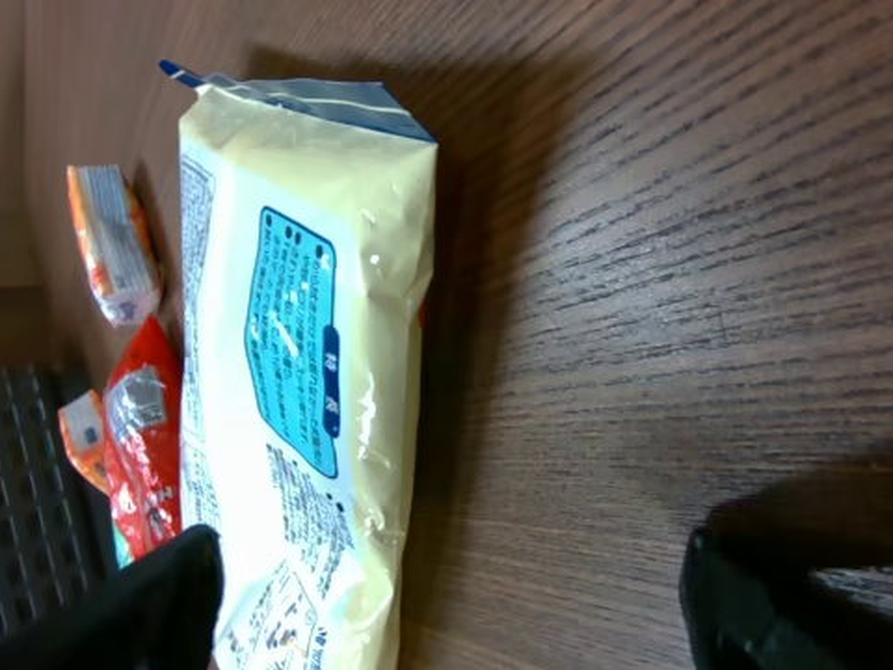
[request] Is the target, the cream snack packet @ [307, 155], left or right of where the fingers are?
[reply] left
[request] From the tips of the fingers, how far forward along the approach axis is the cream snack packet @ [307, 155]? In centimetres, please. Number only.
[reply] 6
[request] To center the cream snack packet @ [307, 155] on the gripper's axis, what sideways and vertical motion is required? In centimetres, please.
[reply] left by 3, then up by 5
